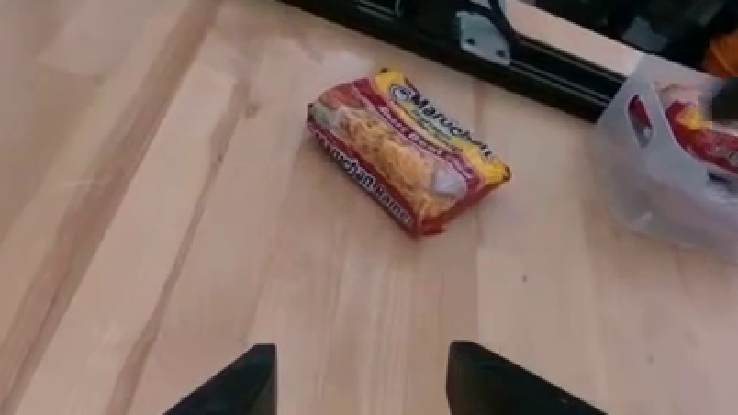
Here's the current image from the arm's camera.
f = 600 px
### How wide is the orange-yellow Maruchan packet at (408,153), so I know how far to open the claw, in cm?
About 12.5 cm.

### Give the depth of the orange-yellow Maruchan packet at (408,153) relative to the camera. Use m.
About 0.392 m.

